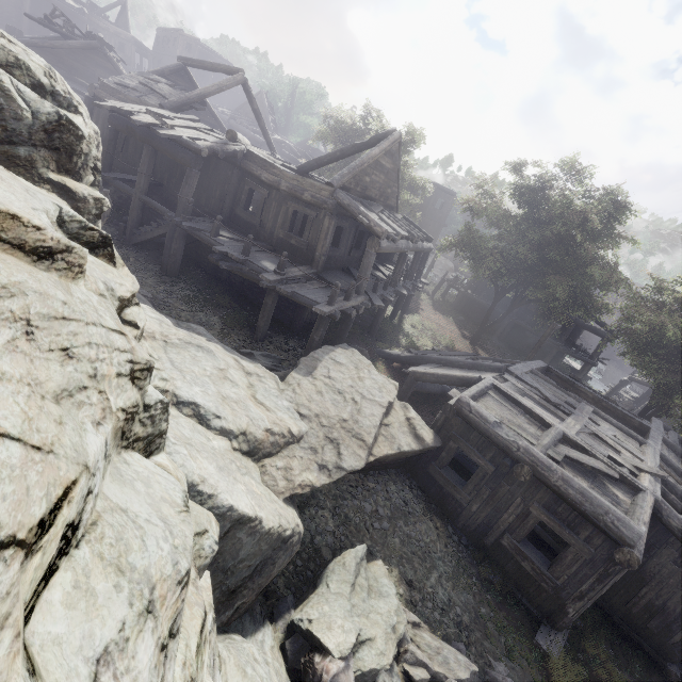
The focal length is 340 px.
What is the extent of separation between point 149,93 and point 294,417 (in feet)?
58.8

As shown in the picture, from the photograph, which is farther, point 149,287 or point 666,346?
point 666,346

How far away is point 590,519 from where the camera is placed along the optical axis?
7227 mm

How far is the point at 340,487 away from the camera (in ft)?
28.0

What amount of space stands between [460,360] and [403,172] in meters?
21.7

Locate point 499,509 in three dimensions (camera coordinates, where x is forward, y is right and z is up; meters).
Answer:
(8.50, 3.94, -4.21)

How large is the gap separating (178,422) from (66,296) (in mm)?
3264

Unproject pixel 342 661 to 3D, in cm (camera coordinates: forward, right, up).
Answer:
(457, 2, -429)

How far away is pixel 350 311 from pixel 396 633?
847 cm

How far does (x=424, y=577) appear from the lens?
750 centimetres

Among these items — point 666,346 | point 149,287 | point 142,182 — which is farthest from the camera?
point 666,346

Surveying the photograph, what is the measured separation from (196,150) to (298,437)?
1073 cm

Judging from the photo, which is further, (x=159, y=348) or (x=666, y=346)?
(x=666, y=346)

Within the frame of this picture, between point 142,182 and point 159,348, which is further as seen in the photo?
point 142,182

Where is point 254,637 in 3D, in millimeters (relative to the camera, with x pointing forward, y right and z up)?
(4781, -1218, -4161)

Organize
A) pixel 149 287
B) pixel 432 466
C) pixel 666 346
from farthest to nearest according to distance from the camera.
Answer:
1. pixel 666 346
2. pixel 149 287
3. pixel 432 466

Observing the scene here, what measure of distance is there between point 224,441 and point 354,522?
159 inches

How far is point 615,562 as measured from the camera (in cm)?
698

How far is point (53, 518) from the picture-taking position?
1.32 m

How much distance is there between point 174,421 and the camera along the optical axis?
508cm

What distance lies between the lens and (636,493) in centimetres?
830

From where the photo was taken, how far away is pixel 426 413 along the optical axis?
13.7 metres

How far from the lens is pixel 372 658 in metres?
4.91
